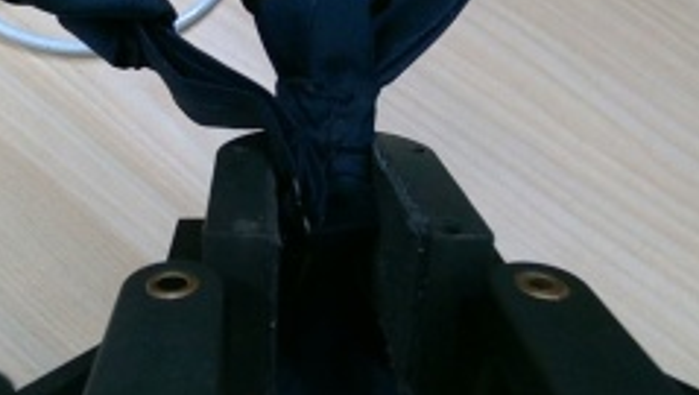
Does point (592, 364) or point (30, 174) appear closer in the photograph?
point (592, 364)

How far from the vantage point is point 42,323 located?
211 mm

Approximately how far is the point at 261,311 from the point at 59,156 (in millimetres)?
183

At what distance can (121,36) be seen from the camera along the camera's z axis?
9.3 cm

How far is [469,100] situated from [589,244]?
0.075 m

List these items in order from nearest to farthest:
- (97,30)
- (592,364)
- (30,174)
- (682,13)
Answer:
(592,364) → (97,30) → (30,174) → (682,13)

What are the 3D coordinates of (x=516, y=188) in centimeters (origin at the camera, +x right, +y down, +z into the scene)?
(6.7, -0.4, 27.1)

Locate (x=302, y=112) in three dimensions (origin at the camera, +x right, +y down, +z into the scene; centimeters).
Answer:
(-0.7, -1.2, 9.2)

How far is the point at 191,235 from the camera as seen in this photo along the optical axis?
8.5 centimetres

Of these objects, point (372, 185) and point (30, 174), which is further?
point (30, 174)

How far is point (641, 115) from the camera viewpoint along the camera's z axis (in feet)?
0.976

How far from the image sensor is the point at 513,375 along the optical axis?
68 mm

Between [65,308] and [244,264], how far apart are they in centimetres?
16.6

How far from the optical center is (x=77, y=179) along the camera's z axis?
8.95 inches

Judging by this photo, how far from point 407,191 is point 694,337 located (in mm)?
231

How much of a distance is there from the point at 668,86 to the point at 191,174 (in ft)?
0.718

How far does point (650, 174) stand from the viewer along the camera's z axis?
28.9 centimetres

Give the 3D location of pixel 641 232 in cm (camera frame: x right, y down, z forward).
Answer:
(11.8, 1.4, 27.9)

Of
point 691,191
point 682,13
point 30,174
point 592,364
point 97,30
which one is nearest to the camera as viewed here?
point 592,364

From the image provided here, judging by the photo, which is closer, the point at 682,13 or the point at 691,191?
the point at 691,191

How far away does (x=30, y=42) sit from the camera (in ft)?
0.766

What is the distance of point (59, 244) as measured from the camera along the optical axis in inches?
8.63

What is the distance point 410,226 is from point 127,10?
0.165ft
